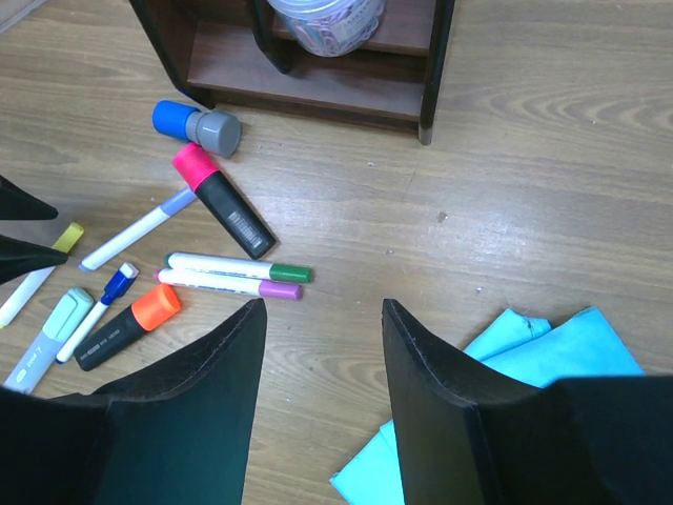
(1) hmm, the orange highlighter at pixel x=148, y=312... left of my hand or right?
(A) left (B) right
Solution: (A)
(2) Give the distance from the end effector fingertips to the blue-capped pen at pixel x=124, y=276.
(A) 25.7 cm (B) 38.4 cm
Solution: (A)
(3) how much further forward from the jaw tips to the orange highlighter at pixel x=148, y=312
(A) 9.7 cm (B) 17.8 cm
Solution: (A)
